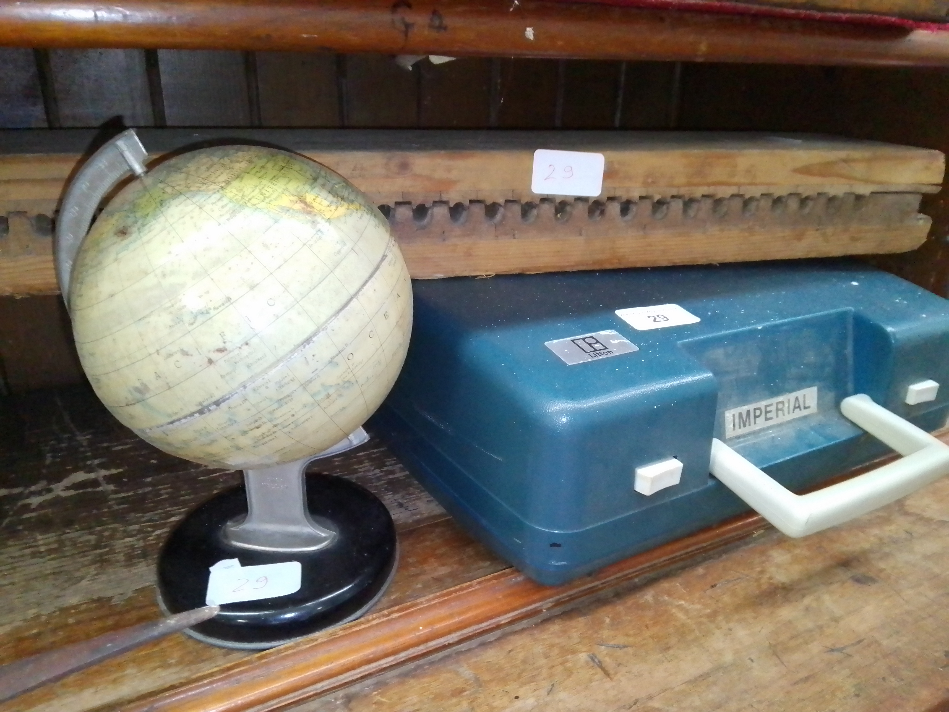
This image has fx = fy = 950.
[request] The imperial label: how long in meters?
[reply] Around 0.051 m.
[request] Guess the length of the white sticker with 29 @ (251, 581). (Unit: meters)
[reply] Around 0.044 m.
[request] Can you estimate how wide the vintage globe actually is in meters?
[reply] Around 0.138 m.
